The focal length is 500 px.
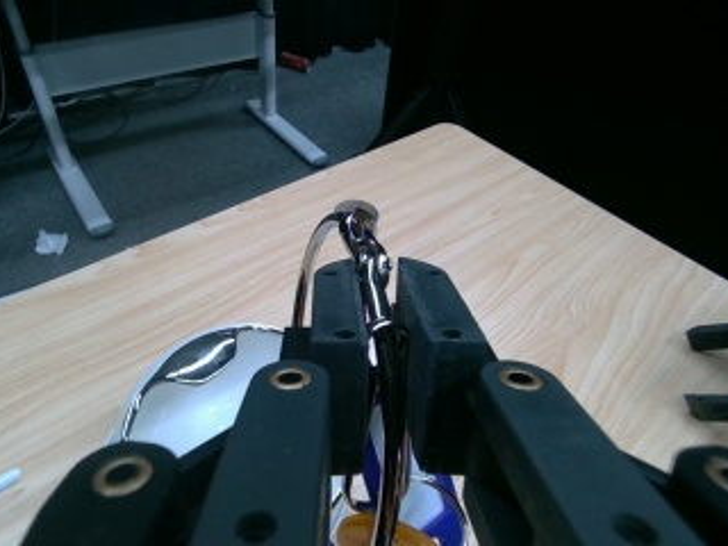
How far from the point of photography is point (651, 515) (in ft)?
0.166

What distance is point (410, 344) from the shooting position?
91mm

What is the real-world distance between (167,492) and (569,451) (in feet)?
0.153

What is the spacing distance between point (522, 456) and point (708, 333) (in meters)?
0.492

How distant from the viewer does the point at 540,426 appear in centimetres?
6.4

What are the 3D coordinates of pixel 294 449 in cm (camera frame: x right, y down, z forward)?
(-0.8, 2.1, 5.8)

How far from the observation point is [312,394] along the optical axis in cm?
6.8

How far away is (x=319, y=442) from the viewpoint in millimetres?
59

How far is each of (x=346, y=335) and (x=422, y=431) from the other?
2.0 centimetres

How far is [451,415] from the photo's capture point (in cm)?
8.1

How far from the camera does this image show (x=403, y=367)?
0.303ft

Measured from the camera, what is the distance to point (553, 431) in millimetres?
63

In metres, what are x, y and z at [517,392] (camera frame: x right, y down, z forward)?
(0.022, 0.017, 0.071)

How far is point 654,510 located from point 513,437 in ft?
0.052
